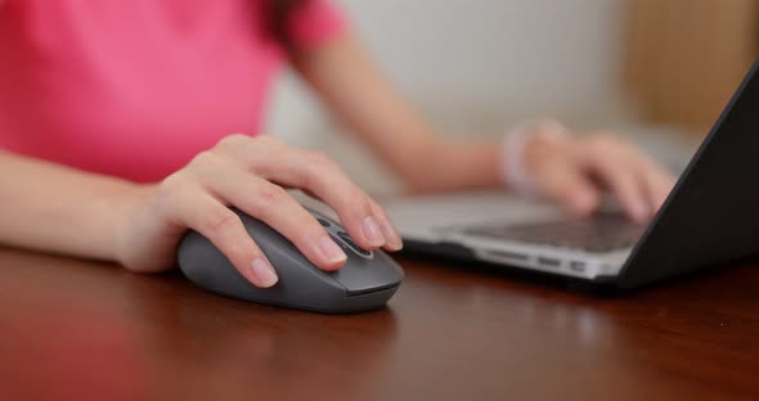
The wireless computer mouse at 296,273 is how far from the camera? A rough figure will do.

58 centimeters

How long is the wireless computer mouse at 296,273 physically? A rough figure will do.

10 centimeters

